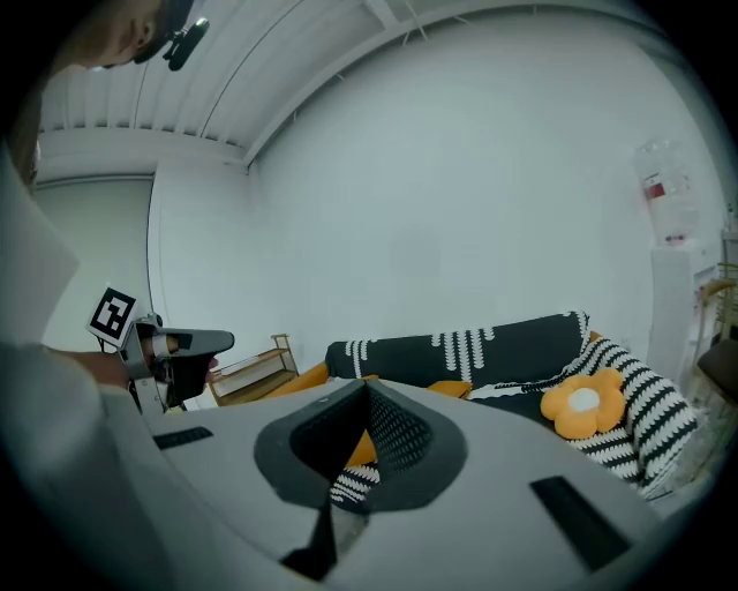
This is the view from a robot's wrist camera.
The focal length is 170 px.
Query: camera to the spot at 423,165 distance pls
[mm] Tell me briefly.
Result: Roughly 805 mm.
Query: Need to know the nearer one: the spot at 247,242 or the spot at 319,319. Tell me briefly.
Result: The spot at 319,319, it seems.
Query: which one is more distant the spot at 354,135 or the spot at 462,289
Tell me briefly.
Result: The spot at 354,135 lies farther out.
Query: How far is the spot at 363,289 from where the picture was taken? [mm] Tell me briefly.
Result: Roughly 1122 mm.
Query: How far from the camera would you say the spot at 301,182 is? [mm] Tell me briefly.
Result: 1283 mm or so.
